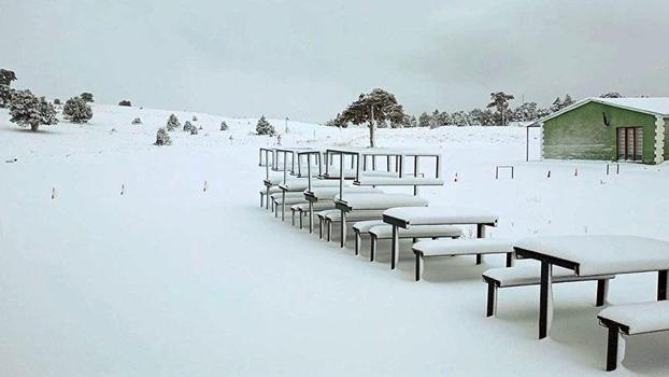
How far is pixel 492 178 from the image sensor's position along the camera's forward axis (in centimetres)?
1591

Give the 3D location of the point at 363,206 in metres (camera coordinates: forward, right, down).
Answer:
(6.39, 0.33, 0.20)

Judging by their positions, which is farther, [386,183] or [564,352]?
[386,183]

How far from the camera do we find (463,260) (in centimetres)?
581

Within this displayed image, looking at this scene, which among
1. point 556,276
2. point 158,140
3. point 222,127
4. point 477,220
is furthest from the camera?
point 222,127

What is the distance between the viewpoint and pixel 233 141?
99.1ft

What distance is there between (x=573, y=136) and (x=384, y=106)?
7269 millimetres

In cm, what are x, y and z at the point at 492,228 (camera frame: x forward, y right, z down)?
(846, 239, 61)

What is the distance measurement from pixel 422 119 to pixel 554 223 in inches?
1882

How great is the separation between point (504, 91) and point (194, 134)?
868 inches

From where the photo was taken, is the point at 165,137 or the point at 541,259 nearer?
the point at 541,259

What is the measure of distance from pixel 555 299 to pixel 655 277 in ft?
4.59

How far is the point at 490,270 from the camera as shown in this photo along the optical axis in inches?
153

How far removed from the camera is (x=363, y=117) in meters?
20.1

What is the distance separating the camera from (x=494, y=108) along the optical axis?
156 ft

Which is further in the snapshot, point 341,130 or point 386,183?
point 341,130

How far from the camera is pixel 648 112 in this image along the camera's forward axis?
17.9 m

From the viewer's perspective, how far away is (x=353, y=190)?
7898 mm

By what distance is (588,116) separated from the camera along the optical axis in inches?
803

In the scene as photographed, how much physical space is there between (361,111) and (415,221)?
15293mm

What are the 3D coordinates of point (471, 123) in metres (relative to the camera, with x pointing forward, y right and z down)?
(53.25, 13.07, -6.20)

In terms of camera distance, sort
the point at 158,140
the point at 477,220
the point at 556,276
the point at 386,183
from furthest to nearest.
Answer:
the point at 158,140
the point at 386,183
the point at 477,220
the point at 556,276

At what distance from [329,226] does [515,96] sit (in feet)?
120
